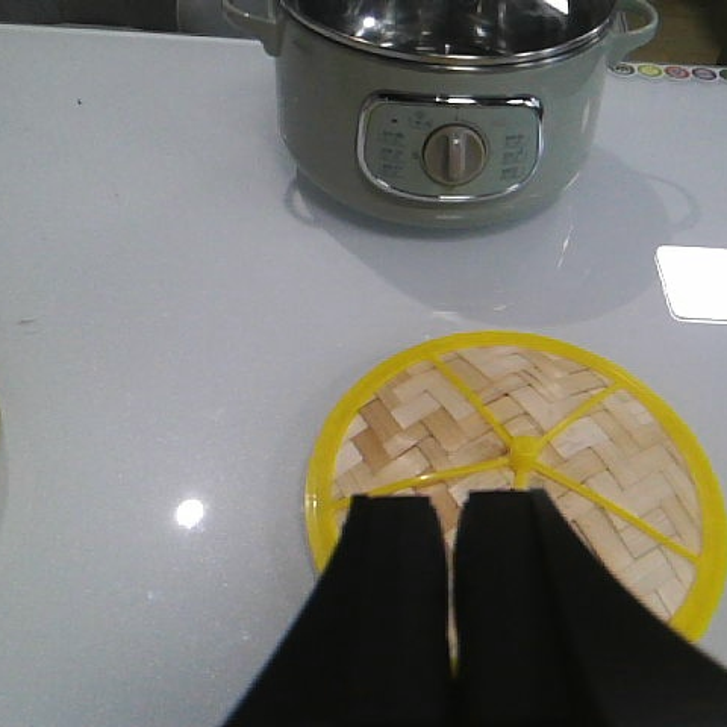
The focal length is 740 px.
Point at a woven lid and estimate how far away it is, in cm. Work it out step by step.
Location: (491, 409)
Endpoints: (323, 431), (723, 508)
Apparent span = √((723 - 323)² + (508 - 431)²) = 407 px
Actual span ≈ 21.5 cm
Depth = focal length · actual span / apparent span = 740 · 21.5 / 407 = 39.1 cm
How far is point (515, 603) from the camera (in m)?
0.09
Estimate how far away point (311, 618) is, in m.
0.08
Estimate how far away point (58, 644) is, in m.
0.34
